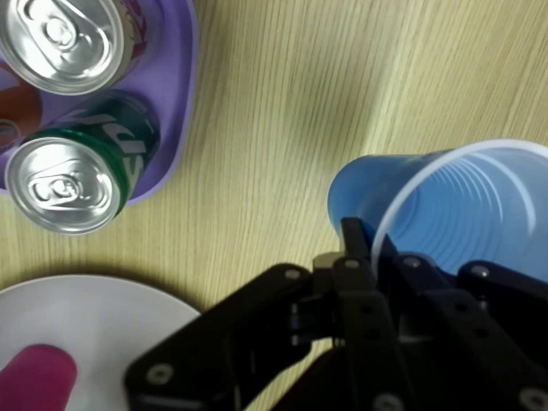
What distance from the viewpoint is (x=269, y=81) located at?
298mm

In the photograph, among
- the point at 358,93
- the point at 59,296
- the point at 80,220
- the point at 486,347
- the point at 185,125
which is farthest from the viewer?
the point at 59,296

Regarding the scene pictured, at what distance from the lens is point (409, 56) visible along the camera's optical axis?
0.294 meters

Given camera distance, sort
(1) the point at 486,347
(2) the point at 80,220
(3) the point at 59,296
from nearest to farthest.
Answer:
(1) the point at 486,347, (2) the point at 80,220, (3) the point at 59,296

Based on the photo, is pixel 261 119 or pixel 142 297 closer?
pixel 261 119

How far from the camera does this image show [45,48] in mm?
184

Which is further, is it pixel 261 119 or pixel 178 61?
pixel 261 119

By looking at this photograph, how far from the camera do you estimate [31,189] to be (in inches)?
8.28

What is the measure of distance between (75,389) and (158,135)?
27.7 cm

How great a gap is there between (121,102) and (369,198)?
0.174m

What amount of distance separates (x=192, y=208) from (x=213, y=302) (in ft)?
0.312

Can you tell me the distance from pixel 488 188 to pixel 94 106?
0.217 metres

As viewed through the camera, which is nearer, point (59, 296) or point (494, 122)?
point (494, 122)

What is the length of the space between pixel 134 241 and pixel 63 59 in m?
0.188

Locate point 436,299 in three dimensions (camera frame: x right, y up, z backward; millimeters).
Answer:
(39, -23, -100)

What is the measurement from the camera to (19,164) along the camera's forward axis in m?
0.205

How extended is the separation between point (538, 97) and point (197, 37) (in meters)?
0.255

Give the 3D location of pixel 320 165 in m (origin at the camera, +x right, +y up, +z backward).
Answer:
(0.037, 0.032, -0.326)

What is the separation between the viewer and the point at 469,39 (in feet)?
0.954

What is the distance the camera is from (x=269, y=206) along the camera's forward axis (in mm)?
339

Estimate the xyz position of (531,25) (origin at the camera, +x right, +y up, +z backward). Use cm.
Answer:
(18.2, 12.7, -28.8)

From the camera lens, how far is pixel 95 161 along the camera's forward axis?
207 millimetres

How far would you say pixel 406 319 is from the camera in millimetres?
119
